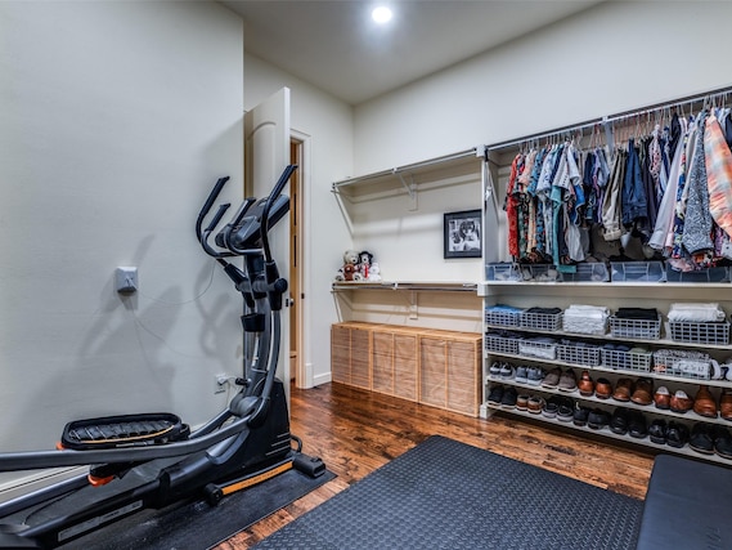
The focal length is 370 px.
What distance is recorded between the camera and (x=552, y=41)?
287 cm

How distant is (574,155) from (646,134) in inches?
18.5

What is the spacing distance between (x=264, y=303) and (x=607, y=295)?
7.80ft

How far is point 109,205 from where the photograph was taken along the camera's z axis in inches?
85.4

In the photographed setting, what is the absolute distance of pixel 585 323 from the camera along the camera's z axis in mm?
2455

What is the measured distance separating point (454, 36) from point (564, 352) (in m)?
2.63

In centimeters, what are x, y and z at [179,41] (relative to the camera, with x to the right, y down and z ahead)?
(-121, -151, 247)

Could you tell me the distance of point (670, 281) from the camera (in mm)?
2108

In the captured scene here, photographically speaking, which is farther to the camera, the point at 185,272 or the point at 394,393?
the point at 394,393

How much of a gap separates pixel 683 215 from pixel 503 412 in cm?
184

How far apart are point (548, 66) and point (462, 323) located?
2.23m

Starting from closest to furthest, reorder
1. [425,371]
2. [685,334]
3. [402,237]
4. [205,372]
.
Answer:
[685,334], [205,372], [425,371], [402,237]

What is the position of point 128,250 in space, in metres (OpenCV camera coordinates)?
(-1.38, -0.14, 2.23)

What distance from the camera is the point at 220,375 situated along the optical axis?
267 centimetres

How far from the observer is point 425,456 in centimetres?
227

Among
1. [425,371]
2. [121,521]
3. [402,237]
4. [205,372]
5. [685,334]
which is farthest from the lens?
[402,237]

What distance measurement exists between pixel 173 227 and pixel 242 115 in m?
0.98

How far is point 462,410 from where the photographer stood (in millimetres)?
2975

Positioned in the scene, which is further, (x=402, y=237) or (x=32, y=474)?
(x=402, y=237)

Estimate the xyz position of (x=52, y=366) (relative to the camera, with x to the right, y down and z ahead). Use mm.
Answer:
(-1604, 469, 1975)

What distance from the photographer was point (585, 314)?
8.10 ft

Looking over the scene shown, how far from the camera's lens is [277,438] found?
2.12m

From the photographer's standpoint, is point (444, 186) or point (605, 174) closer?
point (605, 174)
